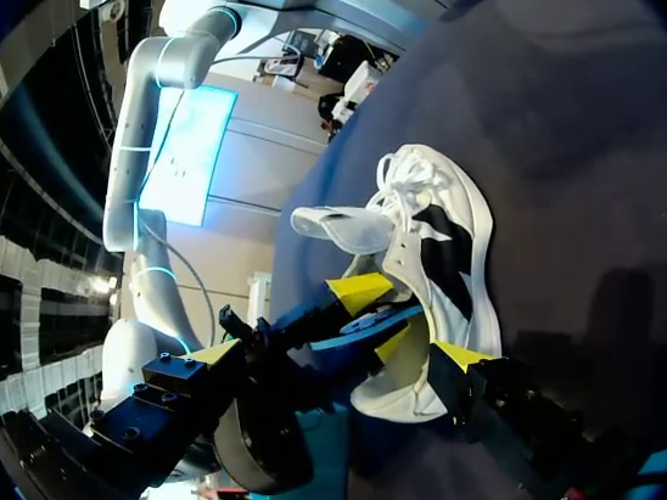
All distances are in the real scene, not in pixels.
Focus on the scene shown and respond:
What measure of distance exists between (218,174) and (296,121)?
3.661ft

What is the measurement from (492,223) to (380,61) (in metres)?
2.603

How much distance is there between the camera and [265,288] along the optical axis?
5.762 ft

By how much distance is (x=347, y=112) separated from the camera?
2.398m

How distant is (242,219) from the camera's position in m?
2.219

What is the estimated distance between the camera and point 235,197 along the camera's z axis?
2225mm

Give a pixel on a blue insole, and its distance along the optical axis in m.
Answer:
[370,319], 0.170 m

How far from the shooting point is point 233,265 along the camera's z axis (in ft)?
7.000

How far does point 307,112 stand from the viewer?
9.015 ft

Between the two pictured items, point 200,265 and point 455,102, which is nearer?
point 455,102

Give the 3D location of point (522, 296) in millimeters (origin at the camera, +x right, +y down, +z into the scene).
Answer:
(158, 39, 171)

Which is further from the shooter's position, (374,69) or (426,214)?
(374,69)

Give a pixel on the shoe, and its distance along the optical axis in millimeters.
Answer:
[443,256], 179 millimeters

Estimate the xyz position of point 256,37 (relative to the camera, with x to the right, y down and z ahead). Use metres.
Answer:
(-0.226, -0.613, 0.527)

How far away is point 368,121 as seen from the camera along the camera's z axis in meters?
0.492

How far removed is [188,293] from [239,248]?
2.012 feet

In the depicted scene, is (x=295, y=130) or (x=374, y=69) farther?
(x=295, y=130)

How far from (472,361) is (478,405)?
0.019 meters

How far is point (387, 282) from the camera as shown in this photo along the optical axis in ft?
0.586
